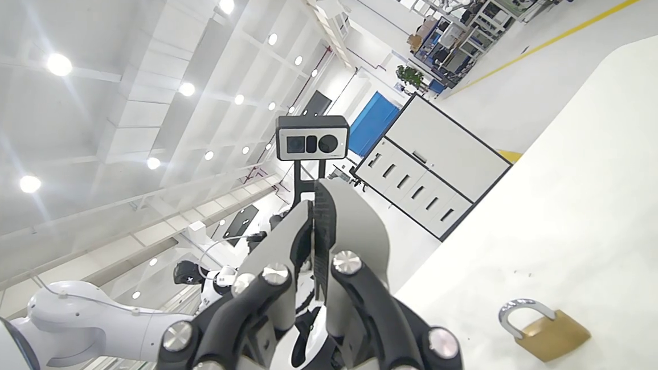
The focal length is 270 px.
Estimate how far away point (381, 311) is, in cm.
7.3
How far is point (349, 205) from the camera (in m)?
0.107
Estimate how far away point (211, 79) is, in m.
4.358
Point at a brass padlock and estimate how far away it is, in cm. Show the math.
Location: (552, 336)
Endpoints: (505, 303), (572, 350)
Size in the image = √((572 − 505)² + (350 − 303)²) = 82 px
Real size ≈ 6.5 cm
Distance from the camera = focal length × real size ÷ size in the image = 270 × 6.5 ÷ 82 = 21.4 cm
